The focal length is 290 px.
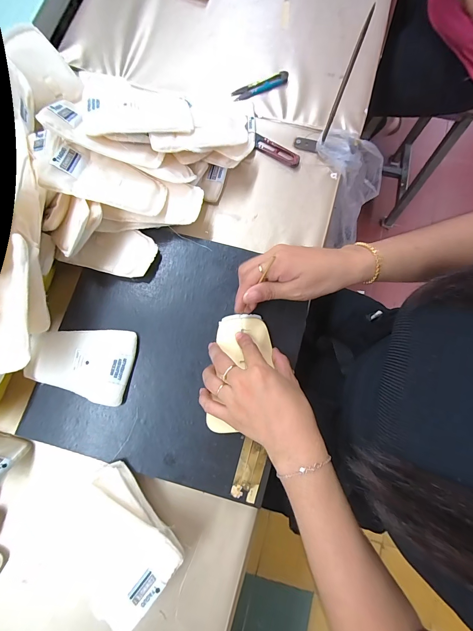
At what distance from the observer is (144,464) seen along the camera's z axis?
1.137 feet

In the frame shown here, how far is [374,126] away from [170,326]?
2.878 ft

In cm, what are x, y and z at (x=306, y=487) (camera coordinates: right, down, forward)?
(6.2, 15.2, 25.9)

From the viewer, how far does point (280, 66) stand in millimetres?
503

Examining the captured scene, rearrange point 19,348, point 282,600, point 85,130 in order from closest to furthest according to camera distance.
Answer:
1. point 19,348
2. point 85,130
3. point 282,600

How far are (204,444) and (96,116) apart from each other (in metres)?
0.406

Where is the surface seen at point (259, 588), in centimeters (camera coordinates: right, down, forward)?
(8.2, 95.7, 102.9)

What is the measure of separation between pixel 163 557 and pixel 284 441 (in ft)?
0.576

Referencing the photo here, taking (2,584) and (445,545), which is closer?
(445,545)

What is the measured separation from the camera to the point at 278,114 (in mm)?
477

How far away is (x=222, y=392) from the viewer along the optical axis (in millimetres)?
312

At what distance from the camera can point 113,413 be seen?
35.9 cm

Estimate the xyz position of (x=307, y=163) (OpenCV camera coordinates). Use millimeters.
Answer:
(110, -237, 457)

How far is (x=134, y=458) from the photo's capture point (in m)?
0.348

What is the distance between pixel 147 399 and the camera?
363mm

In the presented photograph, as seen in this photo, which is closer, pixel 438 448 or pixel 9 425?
pixel 438 448

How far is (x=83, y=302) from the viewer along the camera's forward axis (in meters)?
0.377

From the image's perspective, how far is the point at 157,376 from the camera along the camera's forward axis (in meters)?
0.369

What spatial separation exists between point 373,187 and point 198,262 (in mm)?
449

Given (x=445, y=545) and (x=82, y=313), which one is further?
(x=82, y=313)

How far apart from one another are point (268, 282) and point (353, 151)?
1.046 feet

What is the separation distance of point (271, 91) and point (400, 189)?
92.3cm

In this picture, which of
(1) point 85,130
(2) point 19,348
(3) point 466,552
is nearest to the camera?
(3) point 466,552
